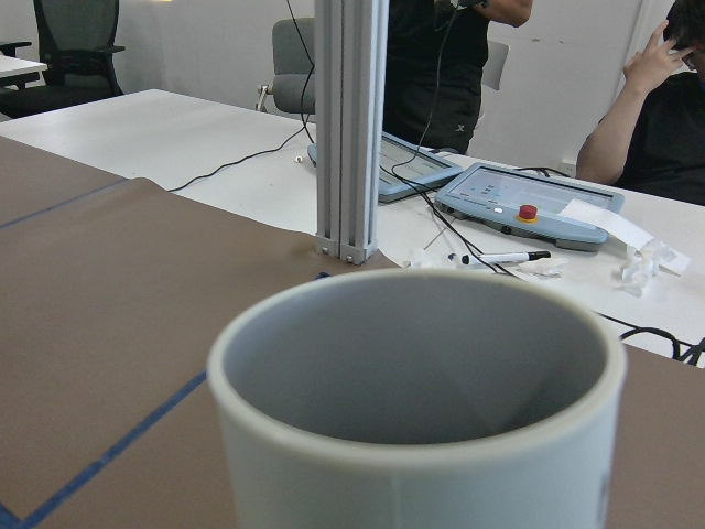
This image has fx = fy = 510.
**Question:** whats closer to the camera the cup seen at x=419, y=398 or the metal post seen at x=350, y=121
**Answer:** cup

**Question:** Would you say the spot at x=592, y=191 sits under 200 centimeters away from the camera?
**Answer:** yes

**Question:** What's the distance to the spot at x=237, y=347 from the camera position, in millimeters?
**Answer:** 102

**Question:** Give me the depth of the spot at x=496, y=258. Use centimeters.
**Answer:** 78.3

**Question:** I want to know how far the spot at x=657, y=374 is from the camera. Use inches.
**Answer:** 17.6

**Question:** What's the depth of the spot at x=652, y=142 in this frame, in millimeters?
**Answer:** 1238

